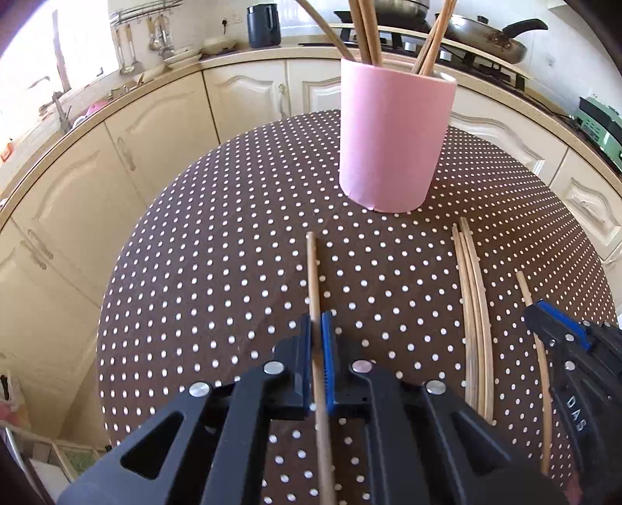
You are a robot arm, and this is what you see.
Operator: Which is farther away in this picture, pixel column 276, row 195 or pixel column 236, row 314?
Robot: pixel column 276, row 195
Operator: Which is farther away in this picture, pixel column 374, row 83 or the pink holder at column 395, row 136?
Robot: the pink holder at column 395, row 136
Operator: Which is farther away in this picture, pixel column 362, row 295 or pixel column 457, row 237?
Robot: pixel column 457, row 237
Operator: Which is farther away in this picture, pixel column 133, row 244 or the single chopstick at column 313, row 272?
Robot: pixel column 133, row 244
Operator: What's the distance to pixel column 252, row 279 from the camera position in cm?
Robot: 15.2 cm
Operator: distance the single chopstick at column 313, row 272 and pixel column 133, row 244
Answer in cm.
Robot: 16.8 cm
